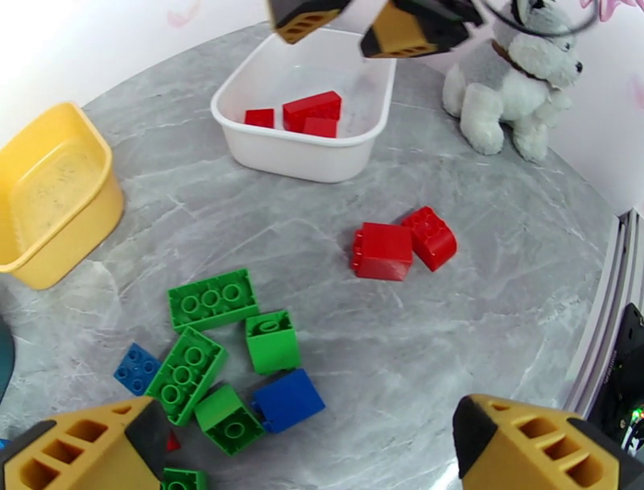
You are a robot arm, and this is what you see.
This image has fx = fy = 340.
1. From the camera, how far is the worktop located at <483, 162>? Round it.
34 cm
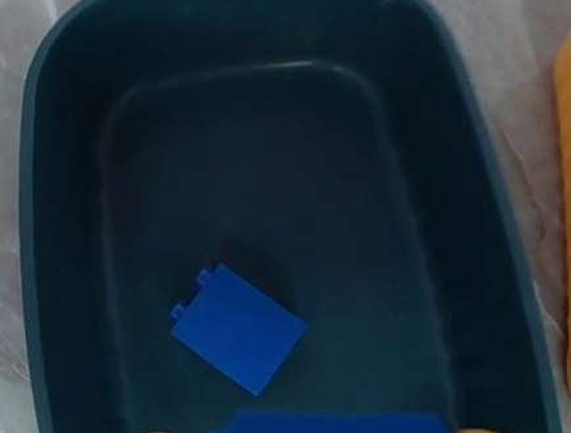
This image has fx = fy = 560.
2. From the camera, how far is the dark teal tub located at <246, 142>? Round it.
25 cm
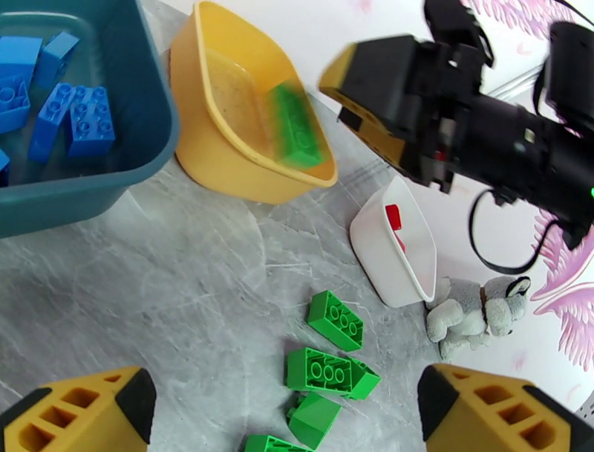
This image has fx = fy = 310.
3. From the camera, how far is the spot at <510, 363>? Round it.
54 cm
